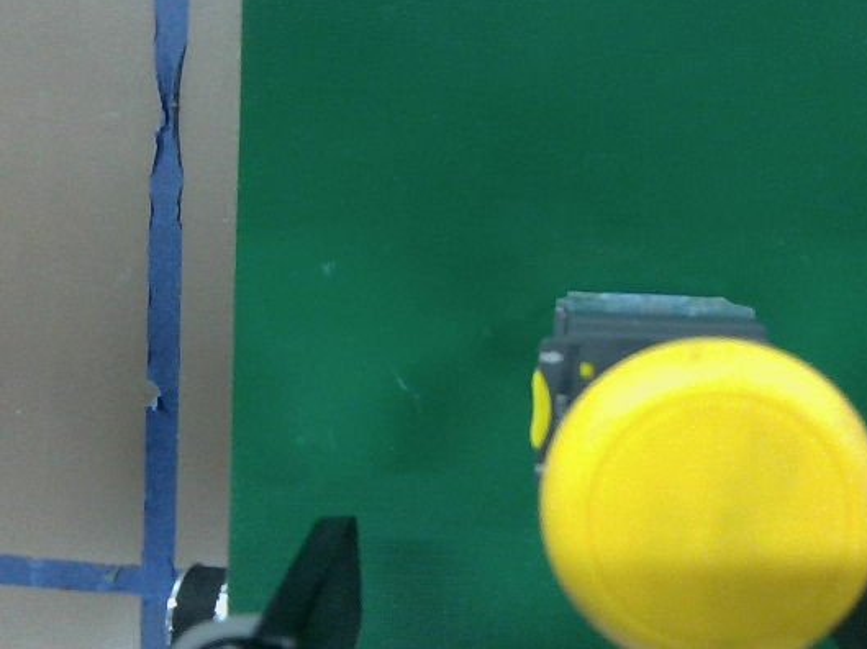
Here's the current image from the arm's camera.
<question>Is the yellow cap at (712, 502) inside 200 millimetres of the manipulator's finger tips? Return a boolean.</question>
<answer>true</answer>
